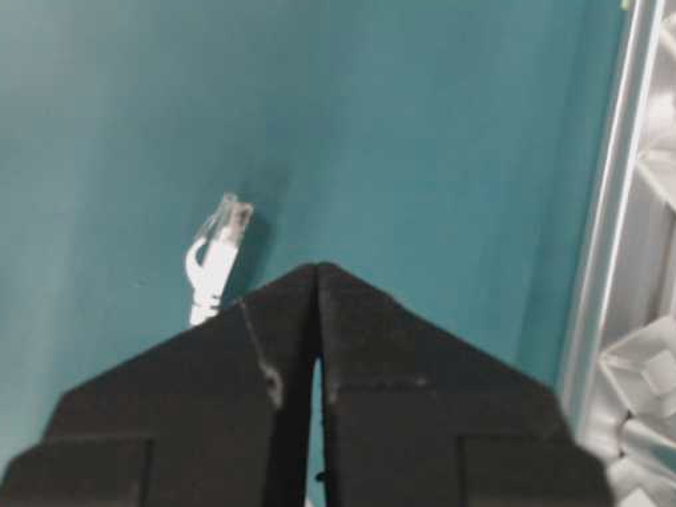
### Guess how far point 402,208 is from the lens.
233 millimetres

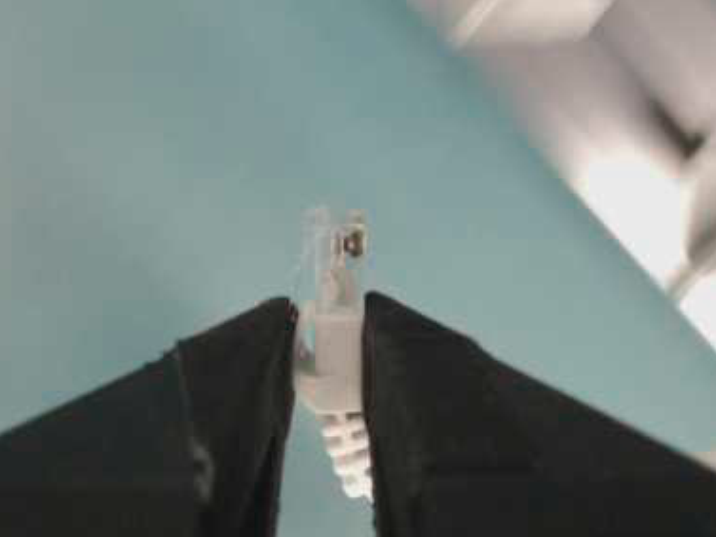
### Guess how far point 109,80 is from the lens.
223 millimetres

